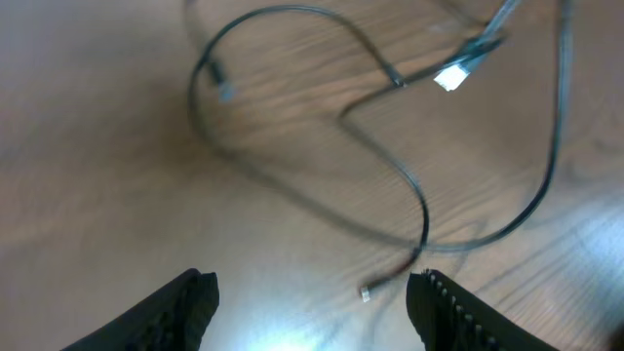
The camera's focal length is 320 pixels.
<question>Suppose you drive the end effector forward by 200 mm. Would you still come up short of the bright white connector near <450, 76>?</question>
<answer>Yes</answer>
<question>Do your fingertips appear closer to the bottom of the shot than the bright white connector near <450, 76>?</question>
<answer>Yes</answer>
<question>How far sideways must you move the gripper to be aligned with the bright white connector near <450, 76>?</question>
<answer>6.6 in right</answer>
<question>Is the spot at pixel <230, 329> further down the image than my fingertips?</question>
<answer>Yes</answer>
